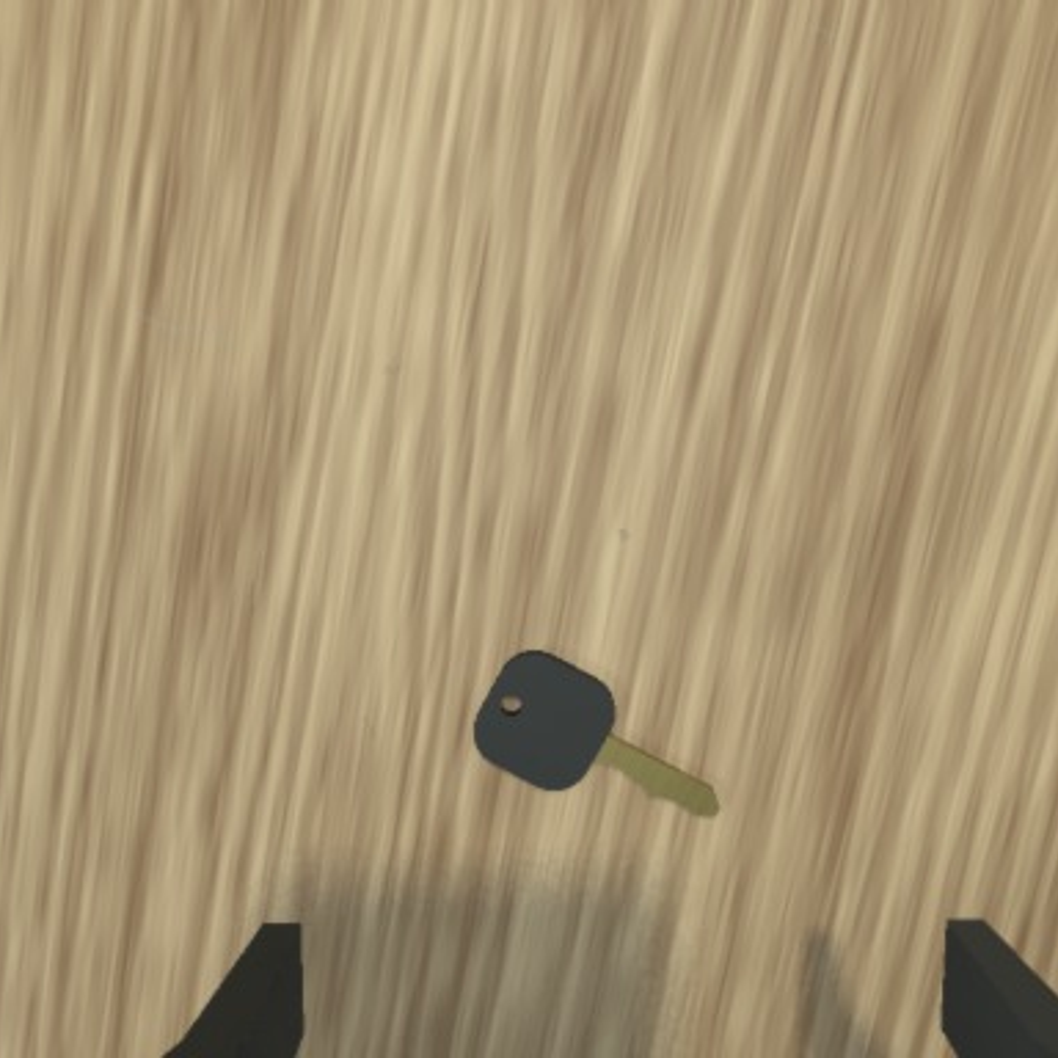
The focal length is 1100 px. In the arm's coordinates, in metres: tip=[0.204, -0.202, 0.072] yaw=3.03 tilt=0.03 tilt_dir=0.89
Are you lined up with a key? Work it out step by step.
Key: at (571, 734)
Going straight down, the gripper lands at: (604, 744)
Gap right in the picture ≈ -0.006 m
Gap up in the picture ≈ 0.002 m
Picture right, in the arm's axes = (cos(yaw), sin(yaw)) = (cos(3.03), sin(3.03)) = (-0.994, 0.111)
Picture up, in the arm's axes = (-sin(yaw), cos(yaw)) = (-0.111, -0.994)
Move = gap right × picture right + gap up × picture up = -0.006 × (-0.994, 0.111) + 0.002 × (-0.111, -0.994) = (0.006, -0.003) m
Goal = tip + move = (0.204, -0.202) + (0.006, -0.003) = (0.210, -0.205) m
Length of the move = √(0.006² + (-0.003)²) = 0.007 m
Lined up (within 0.02 m)? 0.007 < 0.02, so yes
